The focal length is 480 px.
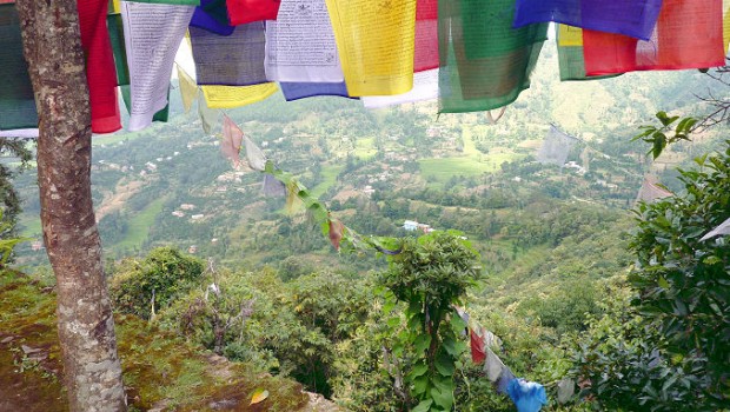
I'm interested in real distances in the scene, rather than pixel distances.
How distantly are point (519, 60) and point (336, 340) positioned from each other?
168 inches

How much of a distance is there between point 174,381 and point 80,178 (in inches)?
46.8

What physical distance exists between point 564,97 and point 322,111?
25.6 meters

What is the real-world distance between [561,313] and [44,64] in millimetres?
9946

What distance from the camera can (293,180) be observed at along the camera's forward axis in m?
3.27

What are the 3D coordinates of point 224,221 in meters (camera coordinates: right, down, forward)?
(-9.26, 1.05, 31.91)

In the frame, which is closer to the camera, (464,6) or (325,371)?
(464,6)

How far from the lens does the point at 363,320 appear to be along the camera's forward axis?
17.8ft

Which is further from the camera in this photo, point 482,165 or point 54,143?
point 482,165

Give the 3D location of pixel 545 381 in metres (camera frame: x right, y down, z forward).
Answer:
(1.29, 1.25, 3.45)

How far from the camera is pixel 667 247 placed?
5.82 feet

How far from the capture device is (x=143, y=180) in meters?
39.6

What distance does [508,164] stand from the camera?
140 ft

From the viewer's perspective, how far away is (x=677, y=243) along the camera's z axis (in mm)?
1688

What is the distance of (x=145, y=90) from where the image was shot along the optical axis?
2125mm

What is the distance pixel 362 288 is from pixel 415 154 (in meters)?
44.2

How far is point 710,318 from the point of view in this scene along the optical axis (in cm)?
155

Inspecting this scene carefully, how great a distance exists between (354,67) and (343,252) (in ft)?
5.11

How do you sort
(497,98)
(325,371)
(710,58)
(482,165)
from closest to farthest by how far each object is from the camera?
(710,58), (497,98), (325,371), (482,165)

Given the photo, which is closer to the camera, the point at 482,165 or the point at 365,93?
the point at 365,93

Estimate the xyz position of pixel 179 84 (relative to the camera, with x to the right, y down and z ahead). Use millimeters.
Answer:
(-1125, -739, 2941)

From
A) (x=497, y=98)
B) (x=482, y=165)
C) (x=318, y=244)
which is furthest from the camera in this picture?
(x=482, y=165)

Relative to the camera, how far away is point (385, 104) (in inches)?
79.7
